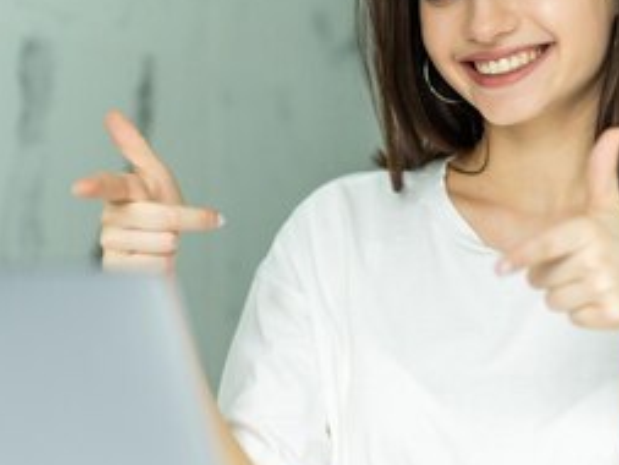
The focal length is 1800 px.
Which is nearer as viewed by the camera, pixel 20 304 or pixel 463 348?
pixel 20 304

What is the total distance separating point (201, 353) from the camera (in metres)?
2.67

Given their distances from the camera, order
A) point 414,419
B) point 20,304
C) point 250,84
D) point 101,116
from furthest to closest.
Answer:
point 250,84 > point 101,116 > point 414,419 > point 20,304

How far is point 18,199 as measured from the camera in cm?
219

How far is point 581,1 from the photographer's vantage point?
1712 millimetres

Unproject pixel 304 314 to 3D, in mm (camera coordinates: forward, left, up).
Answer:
(1794, 5, -82)

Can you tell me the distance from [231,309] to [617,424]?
1.23 m

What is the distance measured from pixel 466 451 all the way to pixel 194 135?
3.55ft

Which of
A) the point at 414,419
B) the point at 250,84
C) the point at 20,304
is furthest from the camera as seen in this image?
the point at 250,84

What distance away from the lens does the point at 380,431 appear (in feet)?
5.61

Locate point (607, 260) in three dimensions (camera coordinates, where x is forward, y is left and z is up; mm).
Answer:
(1181, -196, -18)

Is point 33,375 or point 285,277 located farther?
point 285,277

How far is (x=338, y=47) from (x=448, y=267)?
1488 mm

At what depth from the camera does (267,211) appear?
289cm

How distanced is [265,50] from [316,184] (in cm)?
33

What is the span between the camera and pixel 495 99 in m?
1.72

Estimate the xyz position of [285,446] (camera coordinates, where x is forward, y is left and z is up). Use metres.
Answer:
(1.73, 0.02, -0.21)

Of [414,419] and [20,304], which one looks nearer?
[20,304]

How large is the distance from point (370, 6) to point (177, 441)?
127 centimetres

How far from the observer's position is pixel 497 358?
170 cm

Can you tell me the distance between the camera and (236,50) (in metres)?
2.78

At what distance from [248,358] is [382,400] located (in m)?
0.15

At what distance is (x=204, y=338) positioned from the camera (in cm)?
268
